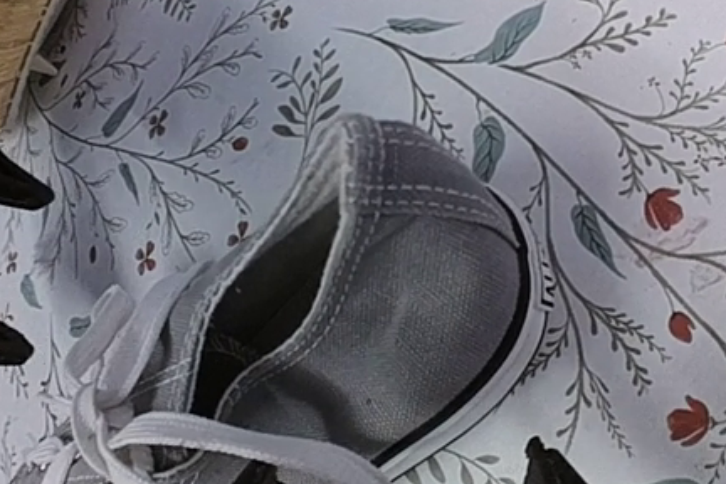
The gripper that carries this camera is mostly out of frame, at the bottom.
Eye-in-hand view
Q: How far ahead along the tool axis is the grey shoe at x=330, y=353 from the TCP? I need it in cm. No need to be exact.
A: around 3 cm
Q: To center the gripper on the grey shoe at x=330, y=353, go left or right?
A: left
